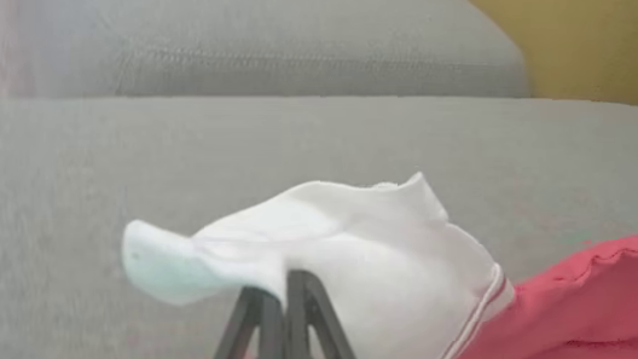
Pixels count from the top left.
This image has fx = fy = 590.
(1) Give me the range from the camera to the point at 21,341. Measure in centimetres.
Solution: 21.3 centimetres
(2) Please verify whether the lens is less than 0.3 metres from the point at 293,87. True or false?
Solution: False
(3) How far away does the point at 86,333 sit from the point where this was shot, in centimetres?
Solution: 22.4 centimetres
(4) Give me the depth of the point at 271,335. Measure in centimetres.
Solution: 8.5 centimetres
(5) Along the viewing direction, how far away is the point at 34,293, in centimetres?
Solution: 23.3 centimetres
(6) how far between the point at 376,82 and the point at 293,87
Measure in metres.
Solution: 0.099 metres
